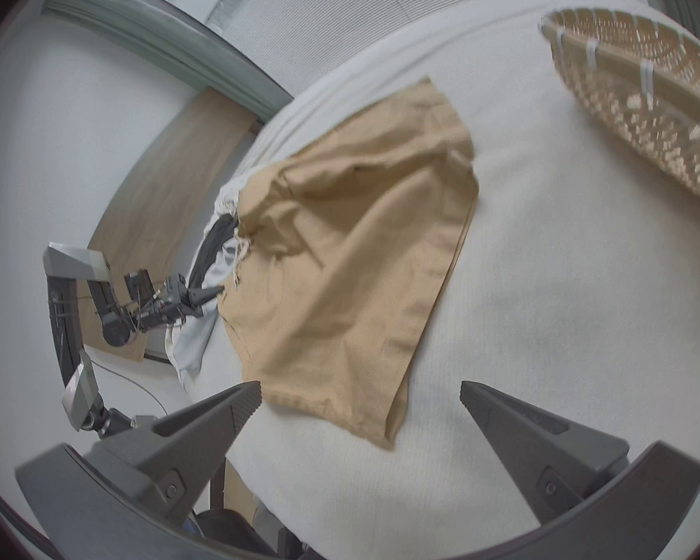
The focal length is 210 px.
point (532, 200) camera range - 4 inches
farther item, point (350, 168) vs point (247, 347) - Point (247, 347)
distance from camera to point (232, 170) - 43 inches
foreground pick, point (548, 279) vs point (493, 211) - Point (548, 279)
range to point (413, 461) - 4 inches
